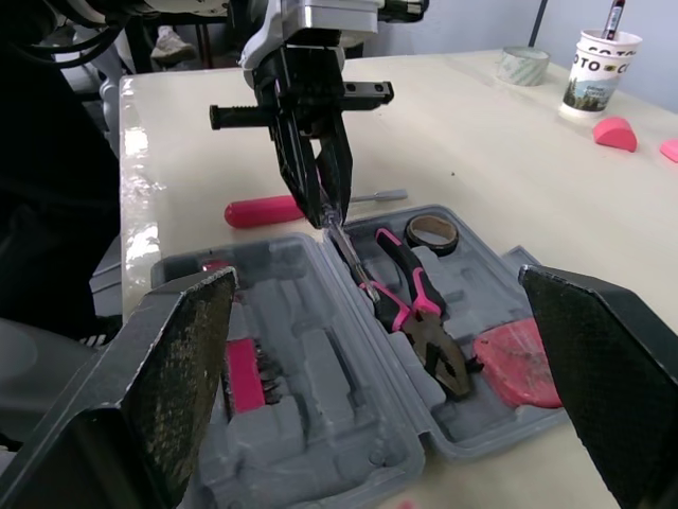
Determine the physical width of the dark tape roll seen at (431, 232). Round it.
Something like 4 cm.
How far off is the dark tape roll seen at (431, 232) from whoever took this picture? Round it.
It's roughly 34 cm from the lens.
